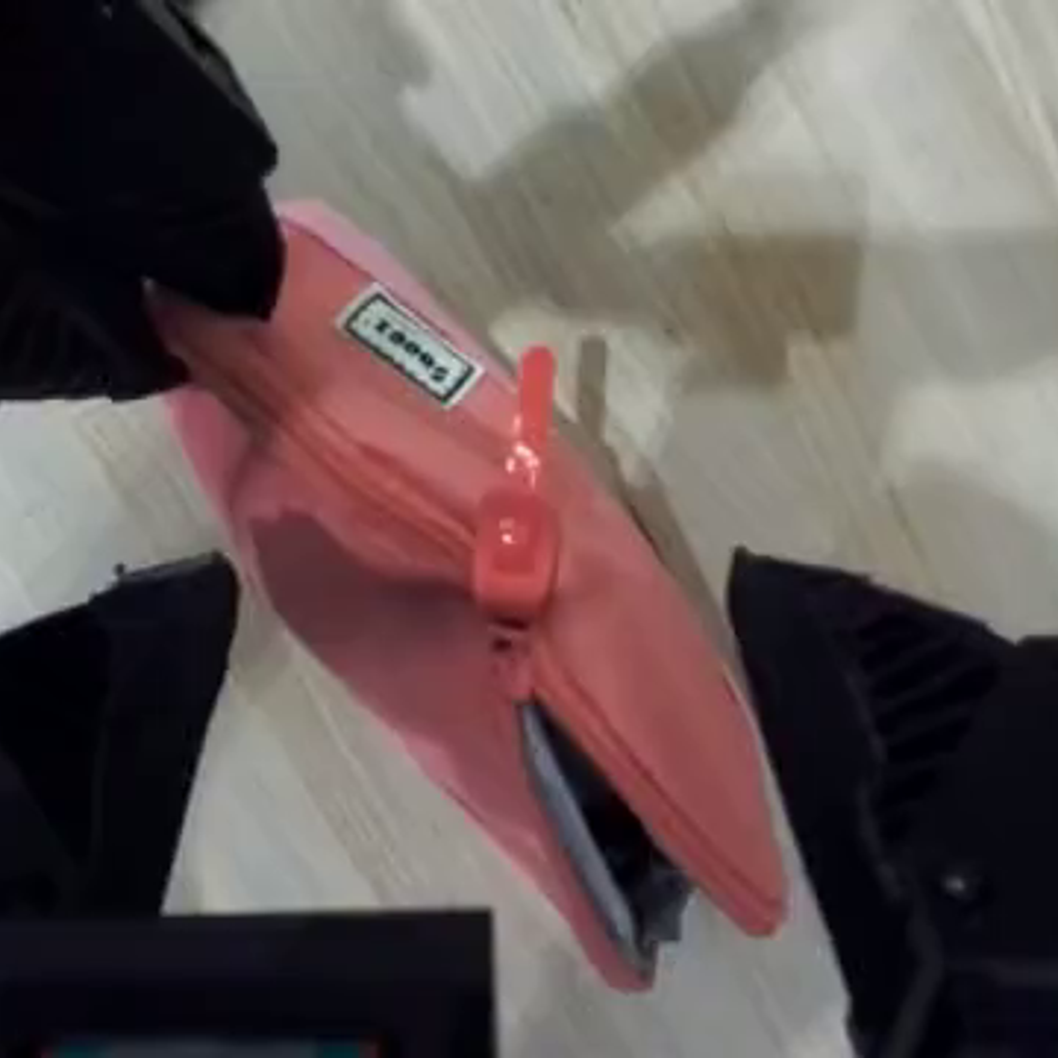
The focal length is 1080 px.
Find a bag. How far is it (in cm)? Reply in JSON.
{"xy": [448, 559], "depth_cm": 23.8}
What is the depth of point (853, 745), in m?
0.135
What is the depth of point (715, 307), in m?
0.299
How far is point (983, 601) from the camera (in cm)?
30.5
